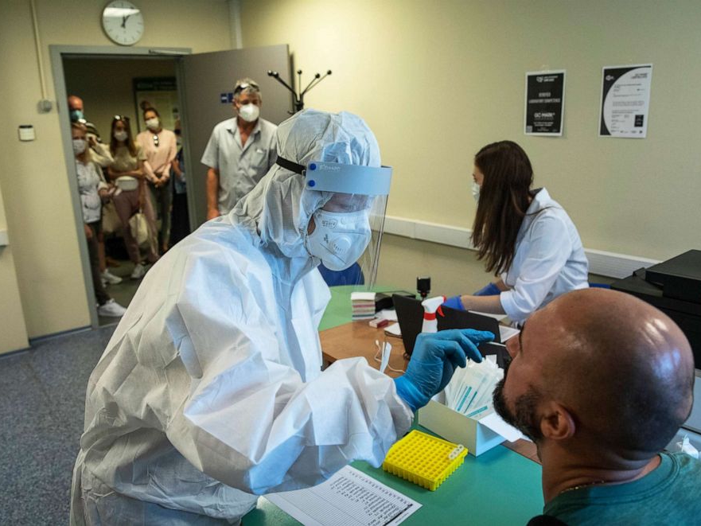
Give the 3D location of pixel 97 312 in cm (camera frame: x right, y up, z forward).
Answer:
(-208, -41, 448)

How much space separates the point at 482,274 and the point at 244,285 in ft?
8.33

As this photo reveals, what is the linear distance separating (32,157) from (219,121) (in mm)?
1434

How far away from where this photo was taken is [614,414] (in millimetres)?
780

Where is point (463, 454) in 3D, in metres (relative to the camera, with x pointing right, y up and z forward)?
(0.28, -0.47, 1.34)

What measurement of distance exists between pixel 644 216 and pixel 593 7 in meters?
1.05

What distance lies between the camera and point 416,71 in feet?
11.6

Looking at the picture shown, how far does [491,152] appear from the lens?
2331 millimetres

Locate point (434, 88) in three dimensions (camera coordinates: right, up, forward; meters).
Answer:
(0.54, 1.11, 3.46)

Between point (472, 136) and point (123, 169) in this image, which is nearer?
point (472, 136)

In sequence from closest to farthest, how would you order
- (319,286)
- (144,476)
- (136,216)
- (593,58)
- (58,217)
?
(144,476) < (319,286) < (593,58) < (58,217) < (136,216)

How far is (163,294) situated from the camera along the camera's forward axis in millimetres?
1030

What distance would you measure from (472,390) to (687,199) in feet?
5.54

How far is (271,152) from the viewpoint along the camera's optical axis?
13.1 ft

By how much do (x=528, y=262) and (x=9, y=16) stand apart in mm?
3818

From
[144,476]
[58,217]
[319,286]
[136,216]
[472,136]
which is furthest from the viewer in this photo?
[136,216]

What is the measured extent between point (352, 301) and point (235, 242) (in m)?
1.19

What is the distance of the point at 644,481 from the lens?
83 cm

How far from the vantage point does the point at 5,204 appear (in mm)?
3876

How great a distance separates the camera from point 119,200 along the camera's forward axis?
19.0 ft

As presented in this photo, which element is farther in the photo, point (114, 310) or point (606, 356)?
point (114, 310)

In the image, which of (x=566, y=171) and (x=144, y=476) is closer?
(x=144, y=476)

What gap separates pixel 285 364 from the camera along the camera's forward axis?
114cm
